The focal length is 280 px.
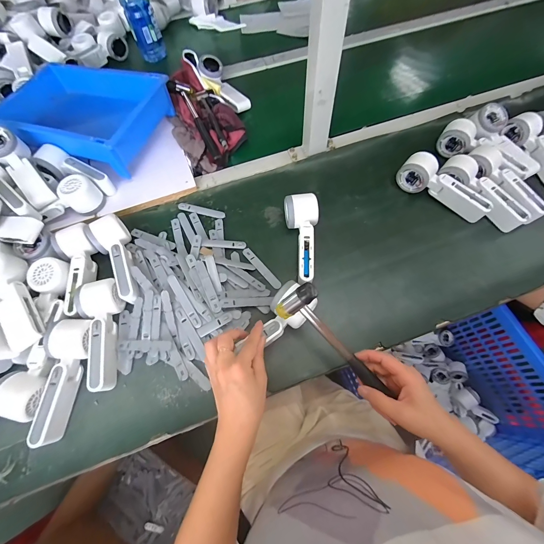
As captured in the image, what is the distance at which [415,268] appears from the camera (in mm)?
476

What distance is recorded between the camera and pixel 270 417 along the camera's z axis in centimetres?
48.8

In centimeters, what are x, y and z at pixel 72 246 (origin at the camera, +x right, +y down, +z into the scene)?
(-34.3, -4.3, 47.4)

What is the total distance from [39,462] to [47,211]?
15.78 inches

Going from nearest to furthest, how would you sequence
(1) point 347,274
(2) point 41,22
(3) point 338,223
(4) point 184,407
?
(4) point 184,407 < (1) point 347,274 < (3) point 338,223 < (2) point 41,22

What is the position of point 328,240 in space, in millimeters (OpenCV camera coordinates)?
(99, -55, 482)

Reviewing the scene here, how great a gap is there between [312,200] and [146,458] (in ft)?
3.432

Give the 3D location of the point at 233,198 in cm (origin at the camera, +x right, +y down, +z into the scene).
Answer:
(-7.7, -14.7, 55.1)

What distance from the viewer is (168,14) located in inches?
31.78

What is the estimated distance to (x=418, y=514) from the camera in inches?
8.98

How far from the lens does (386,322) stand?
0.433 m

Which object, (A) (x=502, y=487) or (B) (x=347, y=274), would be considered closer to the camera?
(A) (x=502, y=487)

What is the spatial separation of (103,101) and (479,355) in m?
1.328

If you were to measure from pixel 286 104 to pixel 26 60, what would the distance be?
755 mm

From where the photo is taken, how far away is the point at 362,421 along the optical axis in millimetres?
486

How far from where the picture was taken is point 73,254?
0.474 m

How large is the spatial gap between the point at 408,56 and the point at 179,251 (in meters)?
2.266

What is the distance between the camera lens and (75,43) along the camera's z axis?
0.736 metres

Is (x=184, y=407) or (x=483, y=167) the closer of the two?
(x=184, y=407)

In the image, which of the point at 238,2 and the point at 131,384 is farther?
the point at 238,2

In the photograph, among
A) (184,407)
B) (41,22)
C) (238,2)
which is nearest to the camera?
(184,407)

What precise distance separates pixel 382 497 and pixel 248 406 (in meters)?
0.155

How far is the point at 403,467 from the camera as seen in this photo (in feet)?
0.896
